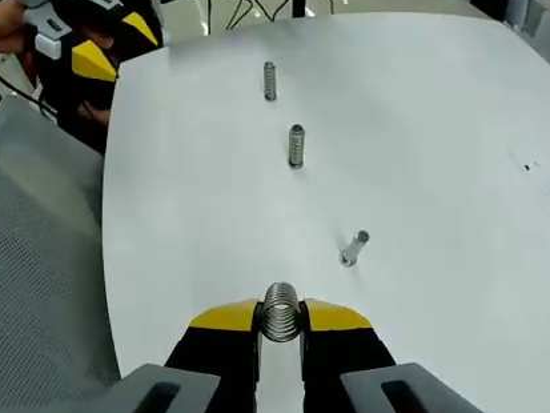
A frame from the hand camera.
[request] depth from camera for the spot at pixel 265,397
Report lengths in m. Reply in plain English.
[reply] It's 0.203 m away.
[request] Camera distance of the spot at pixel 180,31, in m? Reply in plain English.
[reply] Estimated at 2.018 m.
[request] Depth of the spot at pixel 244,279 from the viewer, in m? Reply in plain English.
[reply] Estimated at 0.256 m.
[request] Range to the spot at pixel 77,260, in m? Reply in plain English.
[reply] The camera is 0.264 m from the spot at pixel 77,260.
